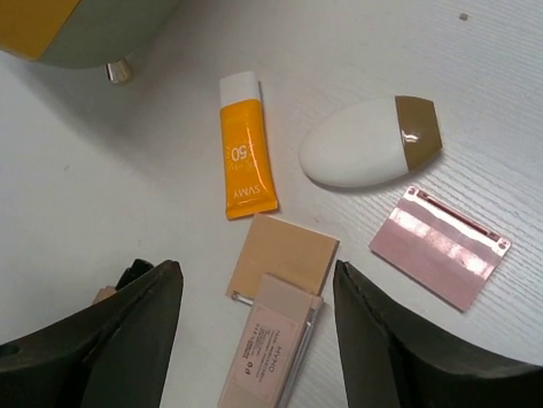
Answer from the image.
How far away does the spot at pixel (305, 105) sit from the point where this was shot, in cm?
35.9 cm
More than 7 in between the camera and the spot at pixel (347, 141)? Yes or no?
yes
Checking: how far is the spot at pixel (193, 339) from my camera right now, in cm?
34.9 cm
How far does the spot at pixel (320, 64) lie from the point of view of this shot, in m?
0.363 m
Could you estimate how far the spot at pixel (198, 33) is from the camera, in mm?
420 mm
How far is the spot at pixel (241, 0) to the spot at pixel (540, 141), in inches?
10.8 in
